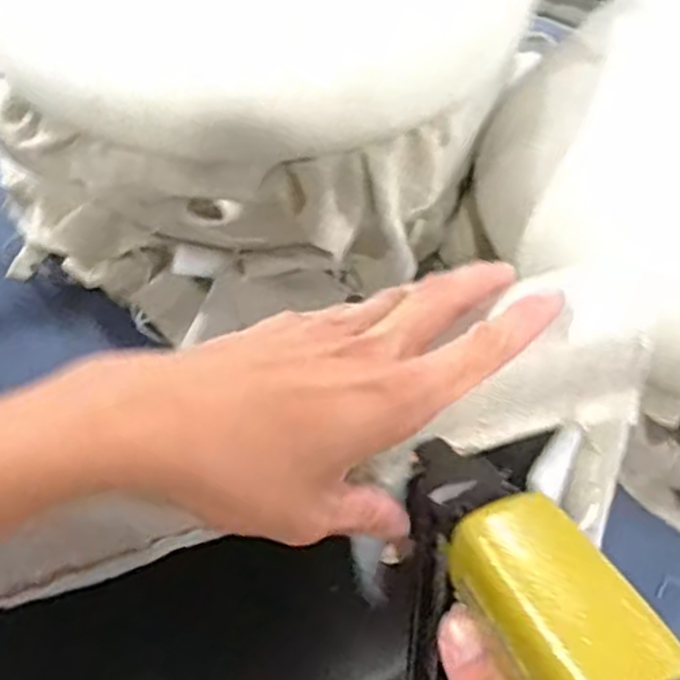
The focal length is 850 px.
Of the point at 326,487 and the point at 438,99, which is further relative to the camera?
the point at 438,99

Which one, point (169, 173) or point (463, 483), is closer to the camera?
point (463, 483)

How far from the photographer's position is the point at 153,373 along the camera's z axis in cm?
27.9

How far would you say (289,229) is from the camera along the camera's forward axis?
645 millimetres

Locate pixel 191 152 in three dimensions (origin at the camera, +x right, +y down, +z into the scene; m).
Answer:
(-0.105, -0.132, 0.588)

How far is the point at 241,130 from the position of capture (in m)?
0.570

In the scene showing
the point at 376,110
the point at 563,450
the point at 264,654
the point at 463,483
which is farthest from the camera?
the point at 264,654

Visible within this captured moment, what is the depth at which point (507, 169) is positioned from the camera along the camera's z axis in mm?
704

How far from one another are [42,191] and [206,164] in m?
0.259

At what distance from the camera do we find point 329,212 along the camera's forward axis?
63.8cm

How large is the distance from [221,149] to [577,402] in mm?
326

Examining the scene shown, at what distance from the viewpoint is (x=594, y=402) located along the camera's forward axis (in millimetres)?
371

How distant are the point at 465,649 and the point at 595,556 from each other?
57 mm

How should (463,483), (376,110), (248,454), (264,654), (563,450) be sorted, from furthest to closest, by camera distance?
1. (264,654)
2. (376,110)
3. (563,450)
4. (463,483)
5. (248,454)

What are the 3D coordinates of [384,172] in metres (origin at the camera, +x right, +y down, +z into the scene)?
(0.033, -0.128, 0.644)

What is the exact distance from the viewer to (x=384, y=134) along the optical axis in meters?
0.608

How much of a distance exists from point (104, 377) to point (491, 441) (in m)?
0.172

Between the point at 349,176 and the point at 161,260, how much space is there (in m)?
0.213

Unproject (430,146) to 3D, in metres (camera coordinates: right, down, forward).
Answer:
(0.070, -0.150, 0.658)

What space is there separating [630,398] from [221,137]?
329mm

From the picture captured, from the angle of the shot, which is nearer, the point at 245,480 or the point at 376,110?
the point at 245,480

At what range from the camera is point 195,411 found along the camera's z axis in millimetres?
268

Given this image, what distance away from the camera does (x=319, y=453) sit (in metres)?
0.291
